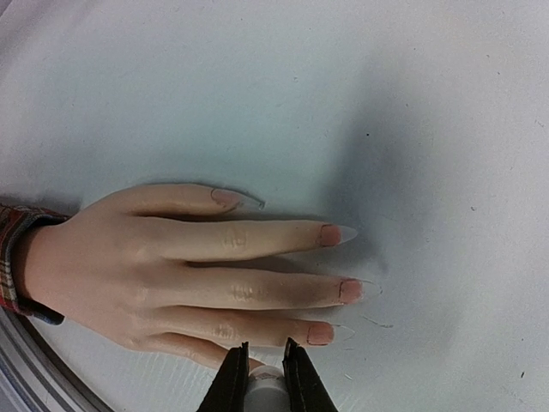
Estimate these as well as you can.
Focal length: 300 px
Can you see whether the surface at (490, 51) or the surface at (69, 135) is farther from the camera?
the surface at (69, 135)

Looking at this photo, what's the depth of the surface at (63, 263)?
13.0 centimeters

If I drew a straight line from the surface at (69, 135) to the surface at (490, 51), how long would it be?
30.7 centimeters

The surface at (43, 33) and the surface at (220, 228): distance?
35.2 centimeters

Is the surface at (220, 228) less than 20 centimeters from the camera? True or false?
true

How far is the surface at (63, 263) located from the surface at (45, 371)?
11.8 centimeters

Please report the distance between the lens and the surface at (43, 33).
24.1 centimeters

